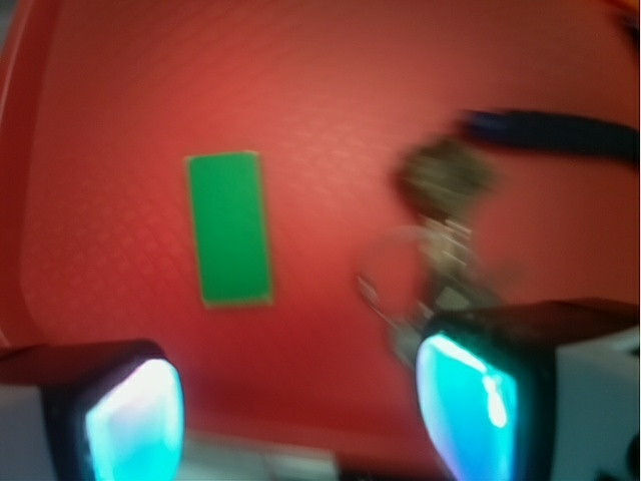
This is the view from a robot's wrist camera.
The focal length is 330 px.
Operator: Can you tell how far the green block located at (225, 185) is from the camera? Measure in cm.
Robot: 16.2
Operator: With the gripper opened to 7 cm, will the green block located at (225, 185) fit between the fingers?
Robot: Yes
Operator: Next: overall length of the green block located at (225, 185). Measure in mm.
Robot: 74
